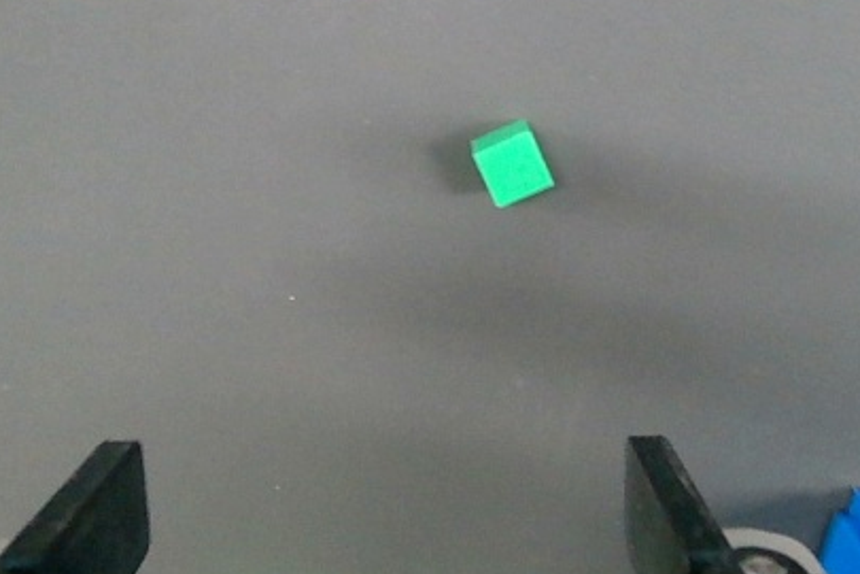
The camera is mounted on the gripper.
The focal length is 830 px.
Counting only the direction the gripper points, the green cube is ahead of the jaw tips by 31.6 centimeters.
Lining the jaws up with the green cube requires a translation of 5.0 centimeters right and 4.6 centimeters up.
